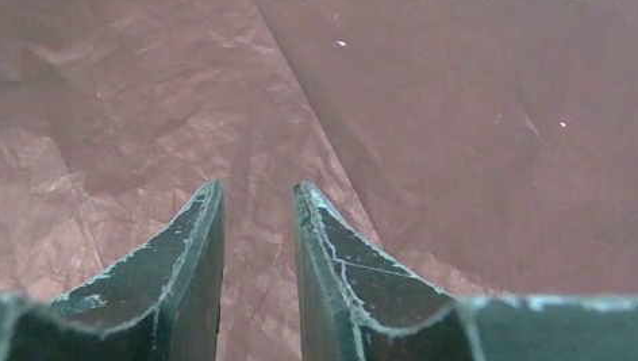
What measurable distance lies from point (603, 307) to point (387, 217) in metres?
0.290

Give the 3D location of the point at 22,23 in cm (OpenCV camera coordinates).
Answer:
(-18.7, -9.9, 34.5)

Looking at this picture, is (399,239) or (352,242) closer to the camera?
(352,242)

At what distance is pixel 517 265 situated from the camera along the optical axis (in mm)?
321

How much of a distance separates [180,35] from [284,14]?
0.067 meters

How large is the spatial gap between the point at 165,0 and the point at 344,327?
338 millimetres

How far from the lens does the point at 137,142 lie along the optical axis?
326mm

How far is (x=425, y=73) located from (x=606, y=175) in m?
0.115

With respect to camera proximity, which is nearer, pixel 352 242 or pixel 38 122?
pixel 352 242

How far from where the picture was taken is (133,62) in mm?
342

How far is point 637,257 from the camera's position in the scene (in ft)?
1.074

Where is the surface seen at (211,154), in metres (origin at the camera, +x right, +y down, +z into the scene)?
(-0.062, -0.015, 0.328)

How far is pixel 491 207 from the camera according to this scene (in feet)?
1.087

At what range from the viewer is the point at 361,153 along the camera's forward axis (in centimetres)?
33.7

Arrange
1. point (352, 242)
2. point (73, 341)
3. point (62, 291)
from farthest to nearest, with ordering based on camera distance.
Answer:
point (62, 291) > point (352, 242) > point (73, 341)

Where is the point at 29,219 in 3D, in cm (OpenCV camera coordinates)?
(-15.7, 2.1, 30.5)

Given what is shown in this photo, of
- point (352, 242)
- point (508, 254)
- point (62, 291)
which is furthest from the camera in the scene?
point (508, 254)

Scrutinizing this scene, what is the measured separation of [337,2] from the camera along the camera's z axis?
0.369 metres

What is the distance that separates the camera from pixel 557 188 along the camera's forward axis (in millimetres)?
338

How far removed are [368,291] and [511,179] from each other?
27.6 cm

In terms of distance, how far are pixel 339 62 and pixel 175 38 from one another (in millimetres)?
103

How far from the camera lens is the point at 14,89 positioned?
0.329m
